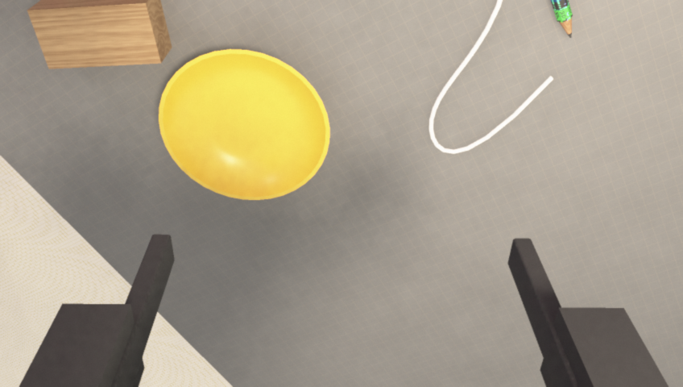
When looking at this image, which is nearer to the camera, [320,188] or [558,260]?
[320,188]

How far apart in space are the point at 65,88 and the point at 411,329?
37.9cm

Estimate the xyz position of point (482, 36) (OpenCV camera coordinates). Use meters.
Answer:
(0.099, -0.109, 0.426)

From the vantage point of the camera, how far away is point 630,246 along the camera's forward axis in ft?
1.749

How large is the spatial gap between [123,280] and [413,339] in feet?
4.206

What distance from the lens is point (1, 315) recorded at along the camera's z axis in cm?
180.1

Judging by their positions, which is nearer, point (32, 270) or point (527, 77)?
point (527, 77)

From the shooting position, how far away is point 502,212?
51.8 cm

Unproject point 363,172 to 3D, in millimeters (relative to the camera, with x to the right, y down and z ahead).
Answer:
(18, -17, 500)

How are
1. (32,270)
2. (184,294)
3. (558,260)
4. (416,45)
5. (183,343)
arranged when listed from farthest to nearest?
(183,343) → (32,270) → (184,294) → (558,260) → (416,45)

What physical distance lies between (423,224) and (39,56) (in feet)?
1.081

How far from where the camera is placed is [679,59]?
433 mm

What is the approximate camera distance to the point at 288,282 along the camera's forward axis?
575mm

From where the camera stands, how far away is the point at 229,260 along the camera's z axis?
0.562 metres

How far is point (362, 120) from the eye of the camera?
0.472 metres

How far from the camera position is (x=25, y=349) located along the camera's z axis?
74.26 inches

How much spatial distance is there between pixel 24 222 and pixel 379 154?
4.588 ft
